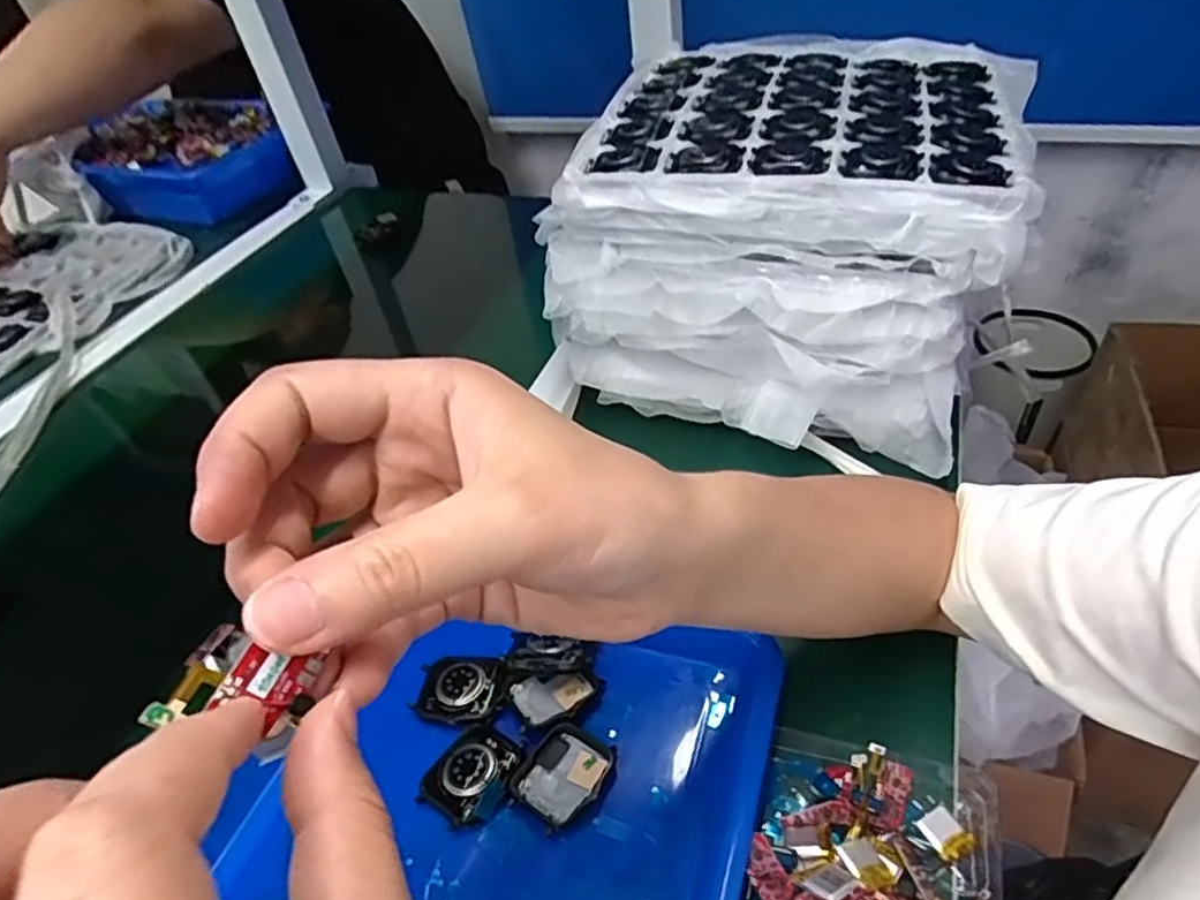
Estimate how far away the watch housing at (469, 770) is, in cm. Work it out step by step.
Endpoints: (507, 737), (442, 816)
Actual size ≈ 4.8 cm
Apparent size = √((507 - 442)² + (816 - 737)²) = 102 px
Focal length ≈ 700 px
Depth = focal length · actual size / apparent size = 700 · 4.8 / 102 = 32.9 cm
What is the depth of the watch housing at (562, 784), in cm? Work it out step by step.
Endpoints: (597, 740), (535, 817)
Actual size ≈ 4.6 cm
Apparent size = √((597 - 535)² + (817 - 740)²) = 99 px
Depth = focal length · actual size / apparent size = 700 · 4.6 / 99 = 32.5 cm
